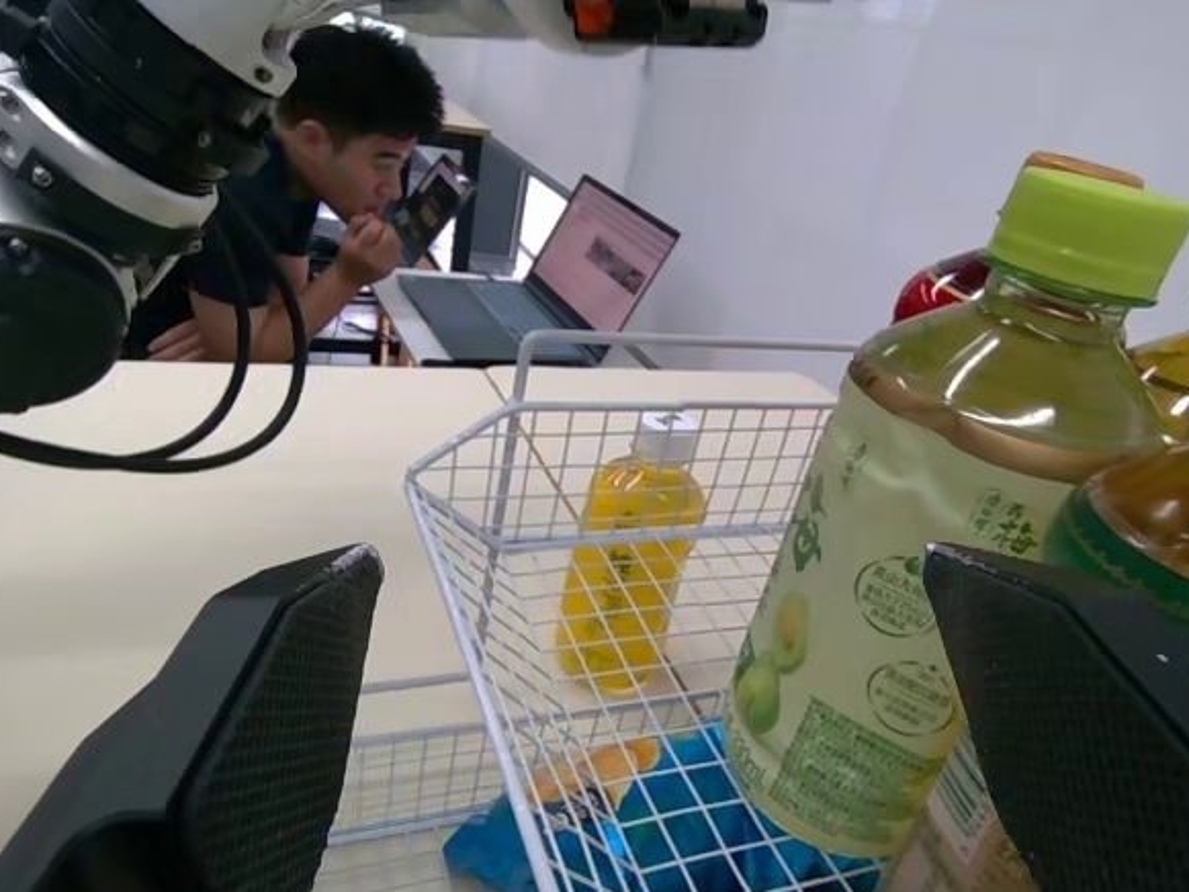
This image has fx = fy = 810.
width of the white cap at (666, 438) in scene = 3 centimetres.
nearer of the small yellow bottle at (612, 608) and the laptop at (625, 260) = The small yellow bottle.
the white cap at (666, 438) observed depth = 39 centimetres.
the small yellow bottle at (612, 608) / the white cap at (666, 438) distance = 10 centimetres.
